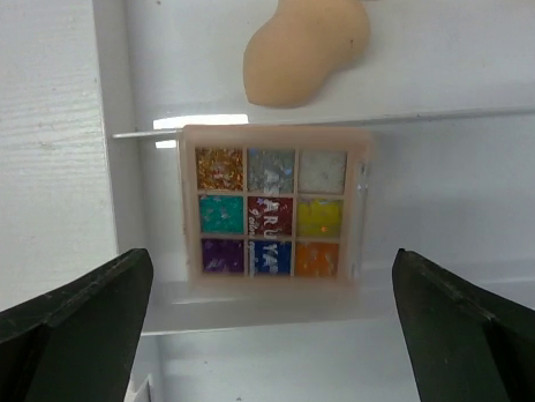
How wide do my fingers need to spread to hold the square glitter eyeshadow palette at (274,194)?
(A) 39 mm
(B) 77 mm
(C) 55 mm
B
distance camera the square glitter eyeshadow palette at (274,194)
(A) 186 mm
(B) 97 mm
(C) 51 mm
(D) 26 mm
A
